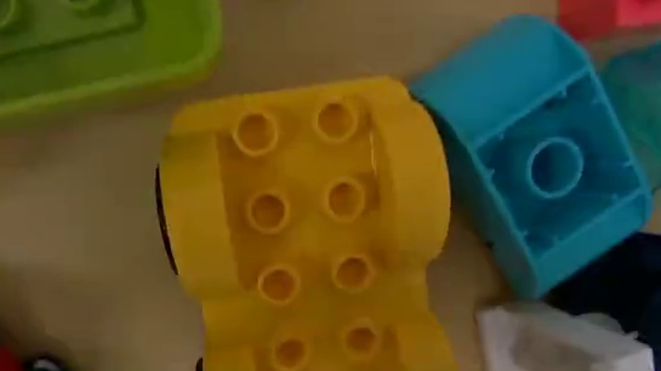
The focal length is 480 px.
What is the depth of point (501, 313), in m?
0.13
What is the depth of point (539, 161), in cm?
11.3
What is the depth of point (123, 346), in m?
0.13
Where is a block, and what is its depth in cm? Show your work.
Pixel: (548, 178)
Endpoints: (469, 45), (601, 253)
Size in pixels = sqrt((601 - 469)**2 + (253 - 45)**2) = 246 px
Real size ~ 6.0 cm
Distance from the camera = focal length * real size / size in pixels = 480 * 6.0 / 246 = 11.7 cm
